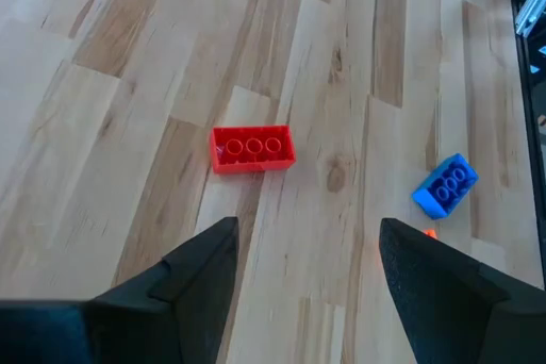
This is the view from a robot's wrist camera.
How much distance separates the camera from the blue block at (441, 193)? 328 mm.
Distance of the red block at (249, 149) from the lens? 280 mm.
The blue block at (441, 193) width? 37 mm.
Could you work out the distance between the blue block at (441, 193) and the red block at (249, 149)? 189 mm.
